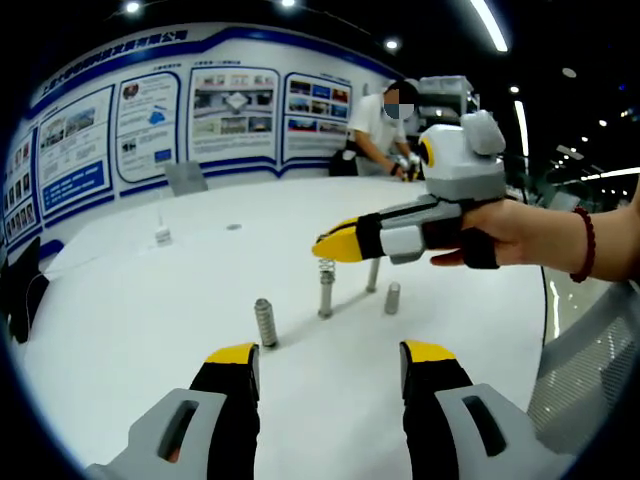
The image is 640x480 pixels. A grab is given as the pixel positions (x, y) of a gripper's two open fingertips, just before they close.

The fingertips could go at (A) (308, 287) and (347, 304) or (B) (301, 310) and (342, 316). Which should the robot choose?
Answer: A

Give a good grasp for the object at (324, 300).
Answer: [[309, 294], [342, 296]]

